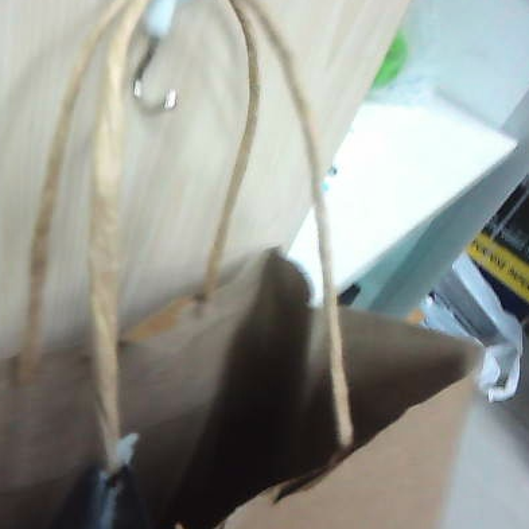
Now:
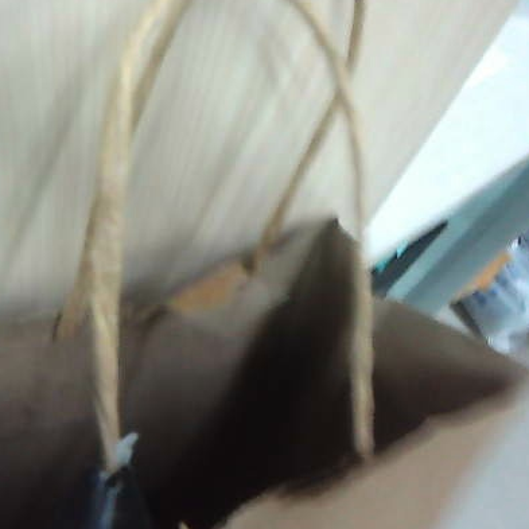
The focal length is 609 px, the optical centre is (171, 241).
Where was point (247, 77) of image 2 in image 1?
[121, 216]
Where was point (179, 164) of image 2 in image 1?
[74, 284]
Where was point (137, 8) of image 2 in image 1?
[24, 182]
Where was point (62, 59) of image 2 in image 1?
out of view
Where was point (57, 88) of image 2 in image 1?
out of view
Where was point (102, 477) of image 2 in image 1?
on the gripper
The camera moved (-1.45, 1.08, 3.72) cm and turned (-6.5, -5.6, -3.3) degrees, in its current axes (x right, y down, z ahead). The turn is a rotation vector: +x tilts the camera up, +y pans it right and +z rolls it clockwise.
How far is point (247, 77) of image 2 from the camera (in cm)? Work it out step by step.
Same point in image 1: (121, 216)
Lens distortion: small
With the camera's turn undone = (121, 216) rotated by (6.5, 5.6, 3.3) degrees = (184, 145)
Shift in y = 145 − 77 = 68 px
Pixels from centre = 145 − 241 = -96 px
Depth = (focal length × move down − pixels from centre × move ahead) / shift = (609 × 1.08 − (-96) × 3.72) / 68 = (657.72 − (-357.12)) / 68 = 1014.84 / 68 = 14.9 cm
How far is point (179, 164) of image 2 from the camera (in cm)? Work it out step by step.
Same point in image 1: (74, 284)
Lens distortion: small
With the camera's turn undone = (74, 284) rotated by (6.5, 5.6, 3.3) degrees = (134, 211)
Shift in y = 211 − 164 = 47 px
Pixels from centre = 211 − 241 = -30 px
Depth = (focal length × move down − pixels from centre × move ahead) / shift = (609 × 1.08 − (-30) × 3.72) / 47 = (657.72 − (-111.6)) / 47 = 769.32 / 47 = 16.4 cm
